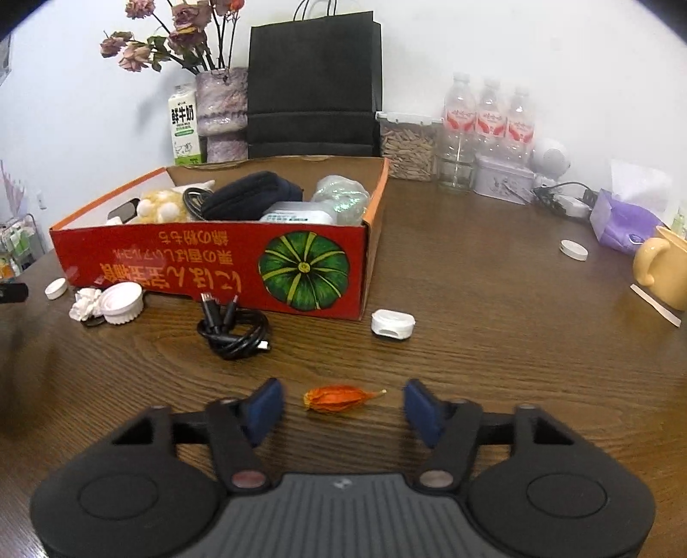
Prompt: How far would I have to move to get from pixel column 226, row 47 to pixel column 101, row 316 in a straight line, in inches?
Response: Approx. 24.4 in.

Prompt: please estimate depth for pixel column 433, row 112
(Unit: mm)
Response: Approx. 545 mm.

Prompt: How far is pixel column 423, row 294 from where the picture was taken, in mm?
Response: Approx. 249 mm.

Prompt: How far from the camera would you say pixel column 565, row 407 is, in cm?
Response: Approx. 15.6 cm.

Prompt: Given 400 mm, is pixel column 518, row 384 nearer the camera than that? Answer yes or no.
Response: Yes.

